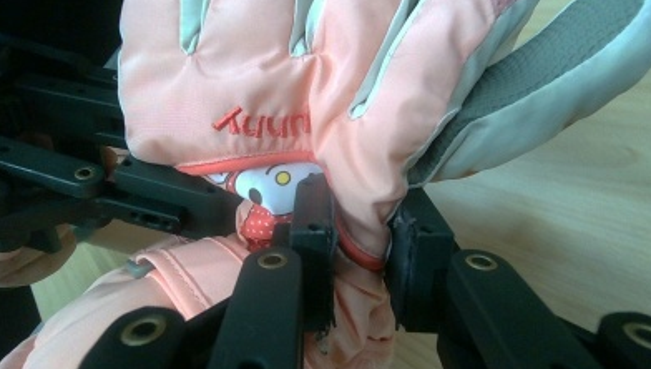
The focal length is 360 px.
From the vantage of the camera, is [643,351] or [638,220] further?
[638,220]

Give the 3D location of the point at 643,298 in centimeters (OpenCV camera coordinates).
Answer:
(13.6, 4.9, 15.4)

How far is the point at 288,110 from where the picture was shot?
9.4 cm

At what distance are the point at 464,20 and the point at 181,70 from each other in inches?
2.64

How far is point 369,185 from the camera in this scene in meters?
0.086

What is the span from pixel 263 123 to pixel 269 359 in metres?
0.061

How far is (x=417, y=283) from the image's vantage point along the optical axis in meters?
0.080

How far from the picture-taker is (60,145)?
5.66 inches

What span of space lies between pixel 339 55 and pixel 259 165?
0.114 ft

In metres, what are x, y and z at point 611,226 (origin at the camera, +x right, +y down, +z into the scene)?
(0.135, 0.020, 0.171)

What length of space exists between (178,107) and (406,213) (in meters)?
0.063

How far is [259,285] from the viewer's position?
0.063m

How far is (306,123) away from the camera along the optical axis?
95 mm

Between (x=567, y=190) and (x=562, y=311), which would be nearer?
(x=562, y=311)

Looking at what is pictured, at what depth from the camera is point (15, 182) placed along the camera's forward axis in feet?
0.363

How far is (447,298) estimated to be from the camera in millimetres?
74

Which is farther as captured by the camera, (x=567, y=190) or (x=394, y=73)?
(x=567, y=190)

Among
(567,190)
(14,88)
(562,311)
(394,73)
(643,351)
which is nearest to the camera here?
(643,351)

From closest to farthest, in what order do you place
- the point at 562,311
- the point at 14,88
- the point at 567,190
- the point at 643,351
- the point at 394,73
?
the point at 643,351, the point at 394,73, the point at 14,88, the point at 562,311, the point at 567,190

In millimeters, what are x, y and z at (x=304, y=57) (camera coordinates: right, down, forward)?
(-5, -31, 89)

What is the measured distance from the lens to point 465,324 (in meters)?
0.065

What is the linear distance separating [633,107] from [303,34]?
19.5cm

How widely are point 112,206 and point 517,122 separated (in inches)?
4.34
